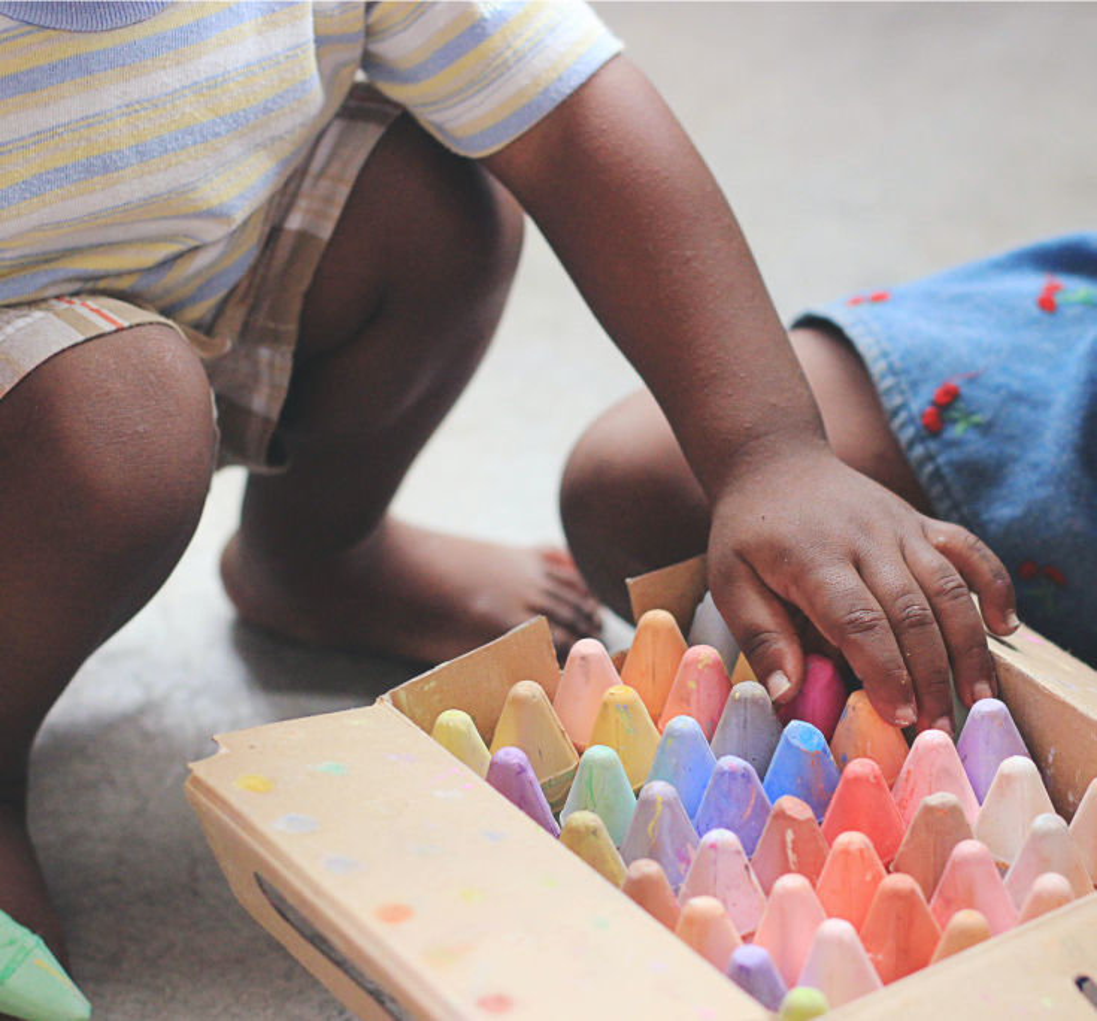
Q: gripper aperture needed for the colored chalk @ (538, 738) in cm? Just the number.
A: 2.4
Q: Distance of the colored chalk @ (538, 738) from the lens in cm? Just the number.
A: 56.9
